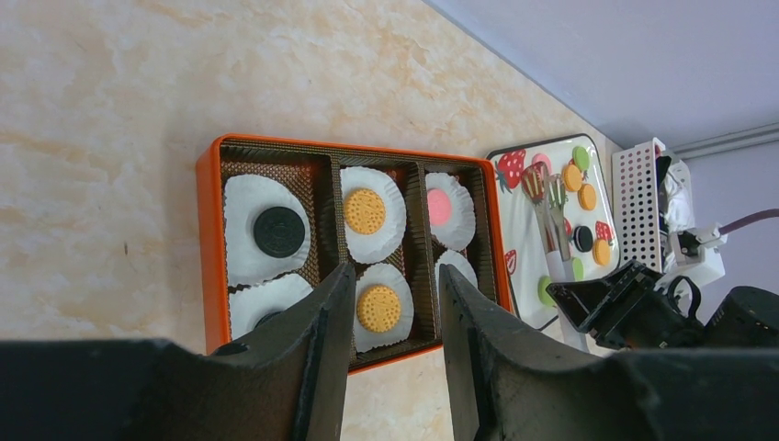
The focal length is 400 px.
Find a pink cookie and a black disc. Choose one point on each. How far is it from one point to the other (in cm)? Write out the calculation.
Pink cookie: at (439, 204), depth ≈ 48.0 cm
Black disc: at (279, 230), depth ≈ 35.4 cm
Gap in the image plane ≈ 15.9 cm
Depth gap = 48.0 - 35.4 = 12.6 cm
Distance = sqrt(gap in the image plane^2 + depth gap^2) = sqrt(15.9^2 + 12.6^2) = 20.3 cm
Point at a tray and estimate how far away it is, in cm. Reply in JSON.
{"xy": [304, 164], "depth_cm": 37.8}
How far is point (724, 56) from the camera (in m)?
0.60
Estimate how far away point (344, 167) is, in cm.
40.4
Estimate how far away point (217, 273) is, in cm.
28.9
